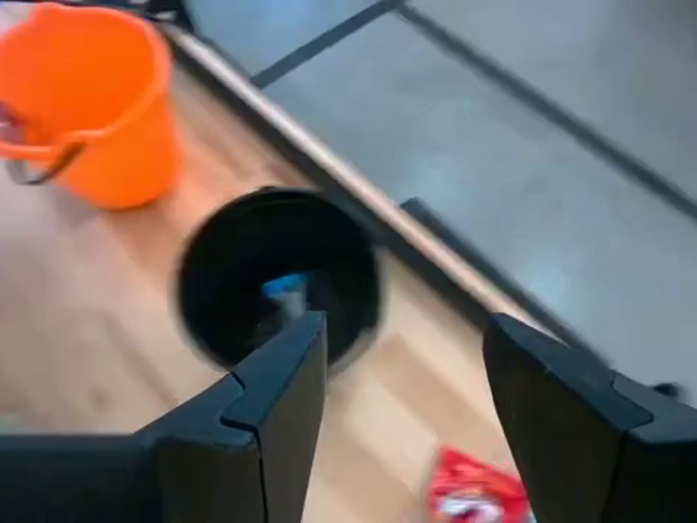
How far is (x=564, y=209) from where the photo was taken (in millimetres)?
1444

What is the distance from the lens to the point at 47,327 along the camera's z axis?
0.449 meters

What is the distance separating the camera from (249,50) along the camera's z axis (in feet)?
5.938

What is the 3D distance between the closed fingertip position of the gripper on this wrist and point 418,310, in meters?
0.335

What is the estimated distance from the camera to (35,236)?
493 millimetres

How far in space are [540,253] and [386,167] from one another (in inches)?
21.66

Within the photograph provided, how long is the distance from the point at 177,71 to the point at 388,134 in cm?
108.4

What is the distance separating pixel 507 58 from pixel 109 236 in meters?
1.688

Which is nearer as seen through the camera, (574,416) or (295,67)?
(574,416)

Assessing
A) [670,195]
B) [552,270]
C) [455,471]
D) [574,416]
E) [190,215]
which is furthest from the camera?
[670,195]

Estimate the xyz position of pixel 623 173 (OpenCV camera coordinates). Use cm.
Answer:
(90.7, -29.0, 150.0)

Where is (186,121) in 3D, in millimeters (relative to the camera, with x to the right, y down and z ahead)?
(-186, -161, 552)

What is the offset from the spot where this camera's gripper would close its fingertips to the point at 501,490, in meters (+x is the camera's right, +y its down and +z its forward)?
(0.102, 0.159, 0.250)

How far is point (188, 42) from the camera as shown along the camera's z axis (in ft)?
1.951

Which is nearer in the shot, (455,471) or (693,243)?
(455,471)

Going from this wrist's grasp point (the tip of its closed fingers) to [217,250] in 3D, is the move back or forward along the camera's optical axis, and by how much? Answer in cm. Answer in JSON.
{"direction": "forward", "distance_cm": 26.4}

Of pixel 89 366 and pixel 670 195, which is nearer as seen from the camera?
pixel 89 366

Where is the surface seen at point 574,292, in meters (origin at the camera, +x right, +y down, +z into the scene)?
(0.648, 0.089, 1.321)

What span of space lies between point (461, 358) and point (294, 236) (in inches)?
7.18

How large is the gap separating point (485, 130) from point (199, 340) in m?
1.483

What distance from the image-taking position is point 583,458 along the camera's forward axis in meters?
0.068

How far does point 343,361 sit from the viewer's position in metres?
0.315

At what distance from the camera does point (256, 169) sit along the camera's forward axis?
517 millimetres

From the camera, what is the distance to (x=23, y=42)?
43.2 cm

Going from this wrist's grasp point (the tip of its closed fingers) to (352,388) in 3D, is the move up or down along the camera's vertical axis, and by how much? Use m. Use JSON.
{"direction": "down", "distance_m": 0.092}

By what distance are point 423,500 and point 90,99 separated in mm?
495

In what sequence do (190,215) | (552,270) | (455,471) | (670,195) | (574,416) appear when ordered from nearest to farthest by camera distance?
(574,416) → (455,471) → (190,215) → (552,270) → (670,195)
